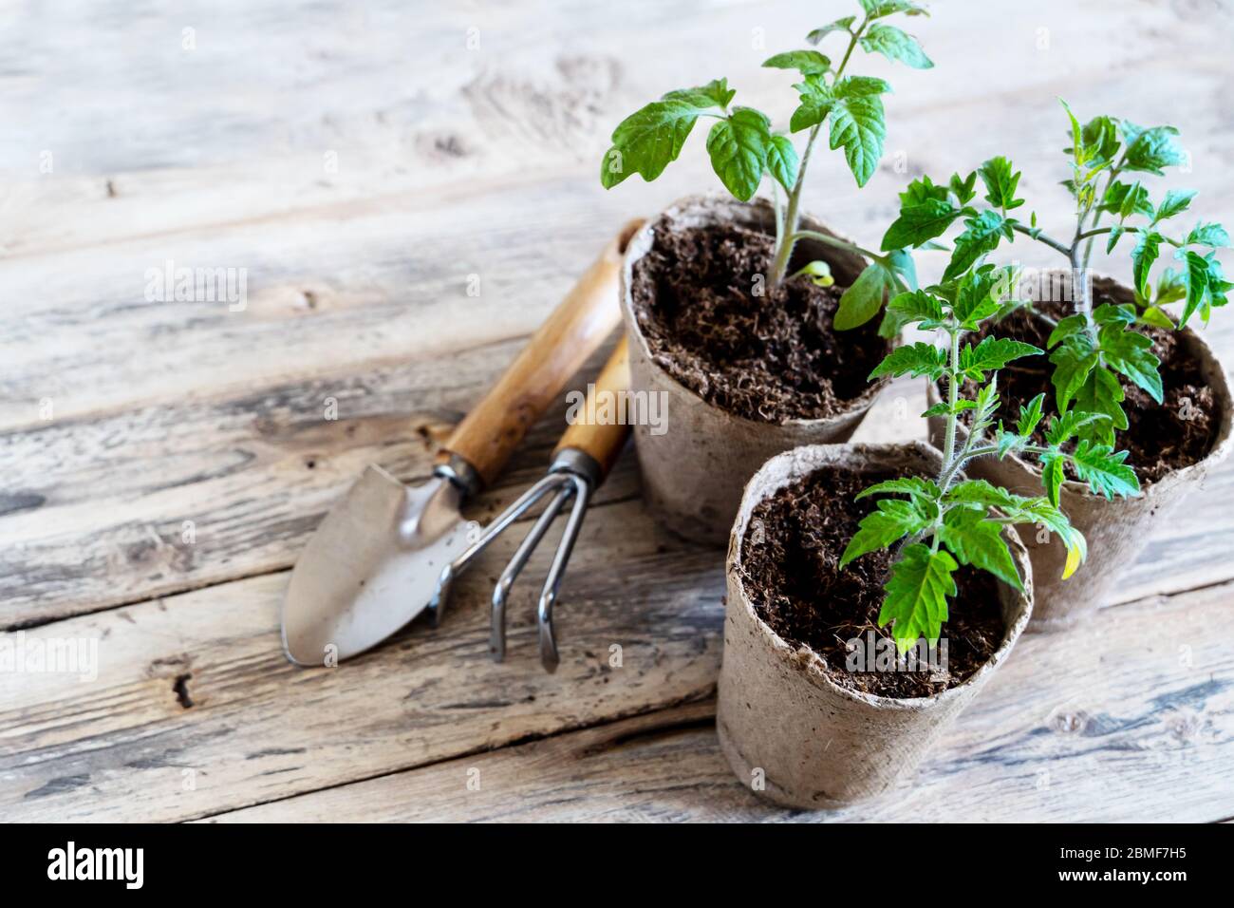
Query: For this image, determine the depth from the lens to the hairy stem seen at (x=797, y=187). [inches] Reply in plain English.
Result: The depth is 22.2 inches.
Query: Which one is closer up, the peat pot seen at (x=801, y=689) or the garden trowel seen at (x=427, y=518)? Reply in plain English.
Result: The peat pot is the nearer one.
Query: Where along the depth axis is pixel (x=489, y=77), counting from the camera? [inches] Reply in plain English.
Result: The depth is 31.3 inches.
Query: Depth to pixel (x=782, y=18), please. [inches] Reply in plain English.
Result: 32.4 inches or so.
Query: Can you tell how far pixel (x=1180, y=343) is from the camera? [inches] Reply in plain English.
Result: About 23.4 inches from the camera.
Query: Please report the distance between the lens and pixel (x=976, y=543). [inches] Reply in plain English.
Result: Roughly 19.1 inches.
